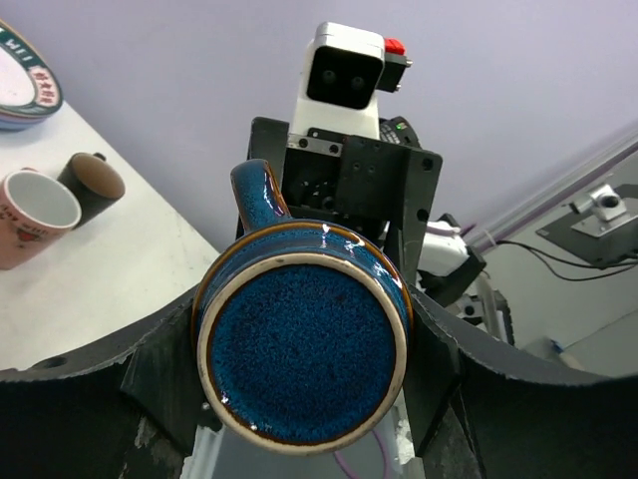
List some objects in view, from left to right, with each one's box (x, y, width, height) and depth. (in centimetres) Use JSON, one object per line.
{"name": "round plate", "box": [0, 20, 63, 103], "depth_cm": 51.6}
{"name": "pink cup", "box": [0, 169, 81, 100], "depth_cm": 39.1}
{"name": "dark brown mug", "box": [58, 153, 68, 75], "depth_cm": 44.9}

